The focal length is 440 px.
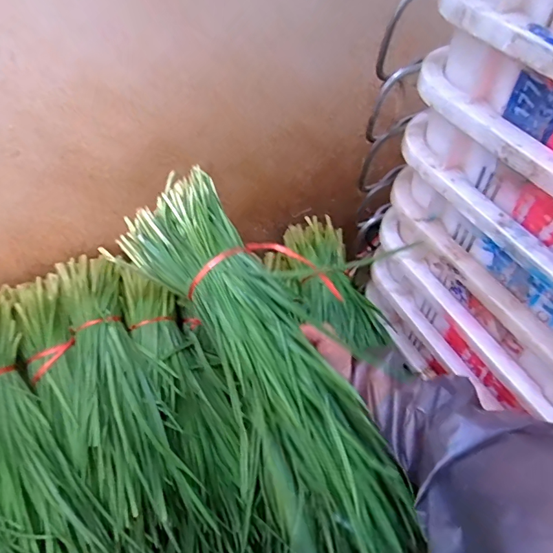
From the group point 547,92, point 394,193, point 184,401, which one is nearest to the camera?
point 547,92

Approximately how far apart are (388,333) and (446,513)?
1.196ft

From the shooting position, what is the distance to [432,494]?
16.42 inches

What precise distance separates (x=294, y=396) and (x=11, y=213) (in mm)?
517

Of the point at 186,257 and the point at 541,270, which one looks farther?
the point at 186,257

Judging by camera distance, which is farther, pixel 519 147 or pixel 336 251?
pixel 336 251

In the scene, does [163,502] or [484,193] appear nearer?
[484,193]

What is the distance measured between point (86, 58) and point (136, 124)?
114mm

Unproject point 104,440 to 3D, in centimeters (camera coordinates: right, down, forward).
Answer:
(-25.7, 24.4, 65.1)

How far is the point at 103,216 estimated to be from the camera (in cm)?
73.9

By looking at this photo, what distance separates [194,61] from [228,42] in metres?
0.055

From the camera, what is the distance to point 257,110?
0.740m

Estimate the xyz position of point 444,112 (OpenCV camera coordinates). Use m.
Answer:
(0.168, -0.165, 0.451)

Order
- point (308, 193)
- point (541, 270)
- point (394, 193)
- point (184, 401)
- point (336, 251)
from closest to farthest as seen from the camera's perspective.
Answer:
point (541, 270) → point (394, 193) → point (184, 401) → point (336, 251) → point (308, 193)

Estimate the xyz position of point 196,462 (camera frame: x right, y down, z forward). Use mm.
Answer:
(-125, 292, 691)

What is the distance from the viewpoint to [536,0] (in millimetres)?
356

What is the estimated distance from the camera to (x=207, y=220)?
0.539 metres

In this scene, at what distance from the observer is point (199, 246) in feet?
1.734

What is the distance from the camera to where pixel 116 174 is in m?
0.692

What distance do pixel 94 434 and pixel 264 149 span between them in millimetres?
552

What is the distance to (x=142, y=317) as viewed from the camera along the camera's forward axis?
75.7cm

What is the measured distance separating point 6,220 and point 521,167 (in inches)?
27.01

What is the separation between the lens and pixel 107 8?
52.4cm
